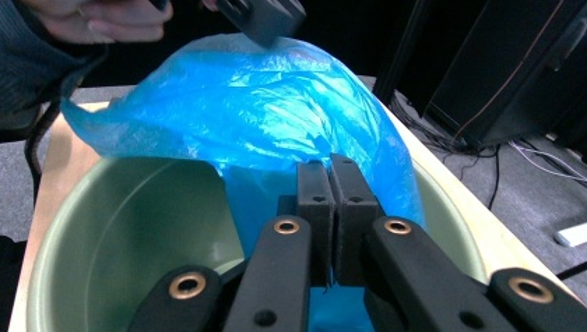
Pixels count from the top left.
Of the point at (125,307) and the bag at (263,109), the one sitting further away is the point at (125,307).
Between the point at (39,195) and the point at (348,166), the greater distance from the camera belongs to the point at (39,195).
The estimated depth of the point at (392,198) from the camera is 13.3 cm.
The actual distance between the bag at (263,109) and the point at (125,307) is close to 14.3 cm.
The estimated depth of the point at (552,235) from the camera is 128.9 cm.
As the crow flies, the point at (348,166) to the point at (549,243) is 158.5 cm.
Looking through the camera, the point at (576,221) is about 137.2 cm away.
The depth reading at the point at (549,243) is 125.2 cm.
